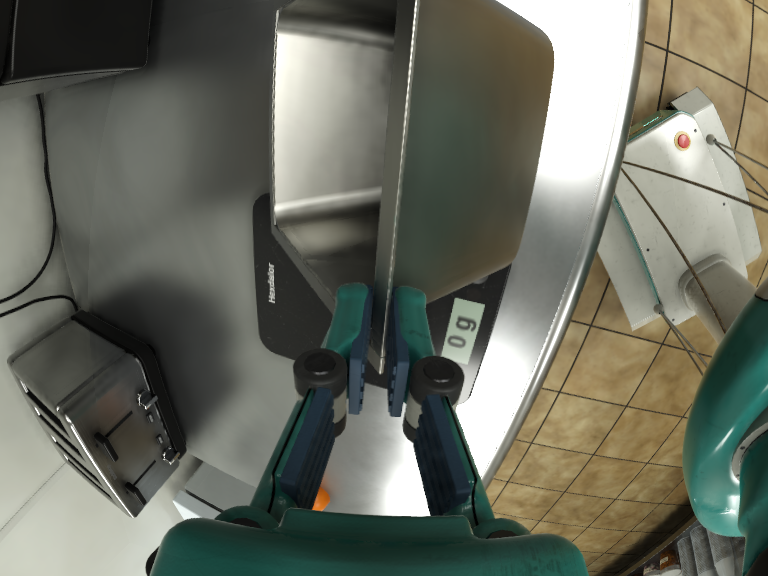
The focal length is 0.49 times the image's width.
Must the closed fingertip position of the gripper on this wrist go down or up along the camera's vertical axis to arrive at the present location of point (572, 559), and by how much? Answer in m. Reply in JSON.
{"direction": "down", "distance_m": 0.026}

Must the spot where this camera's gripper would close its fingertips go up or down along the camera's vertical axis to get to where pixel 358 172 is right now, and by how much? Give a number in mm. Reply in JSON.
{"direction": "up", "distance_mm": 99}

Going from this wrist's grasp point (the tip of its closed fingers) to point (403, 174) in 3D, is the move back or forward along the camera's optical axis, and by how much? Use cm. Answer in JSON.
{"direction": "back", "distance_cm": 2.6}

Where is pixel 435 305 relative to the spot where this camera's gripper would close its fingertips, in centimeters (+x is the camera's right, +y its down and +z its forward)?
(4.3, -0.2, 16.2)

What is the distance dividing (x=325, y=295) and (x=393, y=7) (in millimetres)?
152

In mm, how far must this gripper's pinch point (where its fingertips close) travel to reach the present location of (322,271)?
73

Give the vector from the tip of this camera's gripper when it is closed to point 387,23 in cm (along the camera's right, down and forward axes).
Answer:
(0.4, -17.7, 5.5)

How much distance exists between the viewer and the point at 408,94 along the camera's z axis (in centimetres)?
9.7

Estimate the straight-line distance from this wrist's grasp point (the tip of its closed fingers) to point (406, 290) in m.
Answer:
0.018

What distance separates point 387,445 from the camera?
41.6cm

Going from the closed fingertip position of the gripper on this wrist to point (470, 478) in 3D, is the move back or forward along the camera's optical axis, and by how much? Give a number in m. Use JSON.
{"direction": "back", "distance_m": 0.063}

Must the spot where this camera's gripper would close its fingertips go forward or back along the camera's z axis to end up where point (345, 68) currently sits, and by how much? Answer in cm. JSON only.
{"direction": "forward", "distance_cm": 8.1}

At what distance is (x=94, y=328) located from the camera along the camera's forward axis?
1.556 feet

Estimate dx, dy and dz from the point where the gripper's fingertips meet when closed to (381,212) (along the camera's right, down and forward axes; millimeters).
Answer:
(1, -41, -13)

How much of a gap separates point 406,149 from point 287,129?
14.0cm

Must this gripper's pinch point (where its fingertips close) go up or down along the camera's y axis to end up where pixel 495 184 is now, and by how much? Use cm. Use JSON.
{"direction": "up", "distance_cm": 6.0}

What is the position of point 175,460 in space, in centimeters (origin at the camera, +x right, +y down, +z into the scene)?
(-37.1, 30.7, 55.0)

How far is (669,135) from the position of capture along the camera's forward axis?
0.649m

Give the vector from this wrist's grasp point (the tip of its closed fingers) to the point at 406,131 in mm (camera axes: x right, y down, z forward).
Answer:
(8, -62, -33)

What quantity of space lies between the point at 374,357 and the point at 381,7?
0.172 meters
